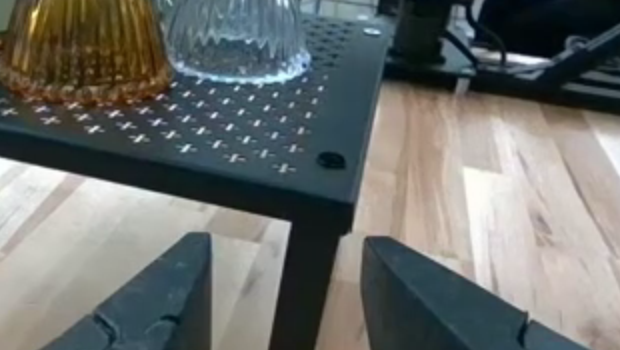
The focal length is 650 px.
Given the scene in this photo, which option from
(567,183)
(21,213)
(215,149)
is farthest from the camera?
(567,183)

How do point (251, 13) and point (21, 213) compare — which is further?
point (21, 213)

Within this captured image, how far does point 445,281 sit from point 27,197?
0.382 metres

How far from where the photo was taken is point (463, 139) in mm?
604

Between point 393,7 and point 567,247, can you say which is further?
point 393,7

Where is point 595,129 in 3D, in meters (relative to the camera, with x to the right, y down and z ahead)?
(0.279, -0.046, 0.673)

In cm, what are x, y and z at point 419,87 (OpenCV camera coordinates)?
(11.5, -9.5, 71.7)

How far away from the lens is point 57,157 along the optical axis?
19.9 centimetres

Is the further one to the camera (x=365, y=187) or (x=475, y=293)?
(x=365, y=187)

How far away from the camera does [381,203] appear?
18.56 inches

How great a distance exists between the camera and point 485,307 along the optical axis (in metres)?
0.081

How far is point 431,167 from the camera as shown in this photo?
21.27 inches

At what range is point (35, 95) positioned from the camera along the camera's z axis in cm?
22.3

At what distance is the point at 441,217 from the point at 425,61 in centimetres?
31.1

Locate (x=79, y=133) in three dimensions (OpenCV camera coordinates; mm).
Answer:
(-75, -14, 203)

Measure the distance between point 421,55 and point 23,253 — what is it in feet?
1.664

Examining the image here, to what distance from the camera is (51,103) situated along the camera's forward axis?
0.221 meters

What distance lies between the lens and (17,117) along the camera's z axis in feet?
0.680

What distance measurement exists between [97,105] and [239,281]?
170 millimetres

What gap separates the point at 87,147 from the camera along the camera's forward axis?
196 mm

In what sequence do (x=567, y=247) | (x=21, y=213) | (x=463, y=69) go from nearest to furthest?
(x=21, y=213)
(x=567, y=247)
(x=463, y=69)

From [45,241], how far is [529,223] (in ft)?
1.081

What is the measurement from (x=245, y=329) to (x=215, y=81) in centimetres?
13.7
